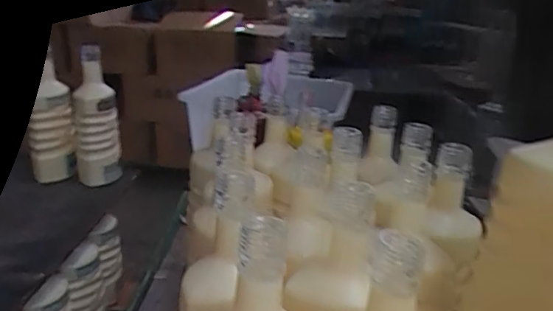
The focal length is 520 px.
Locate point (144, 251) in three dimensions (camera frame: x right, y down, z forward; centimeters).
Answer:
(-38.6, 28.1, 151.1)

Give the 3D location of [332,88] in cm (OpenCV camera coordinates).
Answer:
(12.4, -14.8, 113.8)

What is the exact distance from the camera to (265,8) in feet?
6.73

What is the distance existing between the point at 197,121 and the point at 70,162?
0.856 feet

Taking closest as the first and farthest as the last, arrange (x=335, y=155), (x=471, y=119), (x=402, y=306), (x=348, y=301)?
1. (x=402, y=306)
2. (x=348, y=301)
3. (x=335, y=155)
4. (x=471, y=119)

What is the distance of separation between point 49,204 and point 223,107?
414mm

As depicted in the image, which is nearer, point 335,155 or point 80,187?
point 335,155

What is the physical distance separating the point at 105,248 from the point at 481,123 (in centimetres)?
77.9

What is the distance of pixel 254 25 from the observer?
139.3 centimetres

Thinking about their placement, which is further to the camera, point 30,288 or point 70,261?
point 70,261

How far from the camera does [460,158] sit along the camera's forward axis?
526mm

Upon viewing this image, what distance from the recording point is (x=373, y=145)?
0.69 metres

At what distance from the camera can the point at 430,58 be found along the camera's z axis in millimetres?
1384

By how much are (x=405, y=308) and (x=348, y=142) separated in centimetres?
25.3

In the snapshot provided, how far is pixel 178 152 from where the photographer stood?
189.7 centimetres

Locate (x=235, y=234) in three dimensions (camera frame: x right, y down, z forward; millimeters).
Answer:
(-31, 60, 390)

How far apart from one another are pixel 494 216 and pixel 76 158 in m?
0.72

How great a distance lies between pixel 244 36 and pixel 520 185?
1.18 meters

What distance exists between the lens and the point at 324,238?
53.5 cm

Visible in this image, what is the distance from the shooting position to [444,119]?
3.703 ft

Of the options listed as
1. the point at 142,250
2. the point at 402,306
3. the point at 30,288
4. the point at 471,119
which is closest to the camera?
the point at 402,306

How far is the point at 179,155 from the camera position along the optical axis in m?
1.90

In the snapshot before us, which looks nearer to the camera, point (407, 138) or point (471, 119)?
point (407, 138)
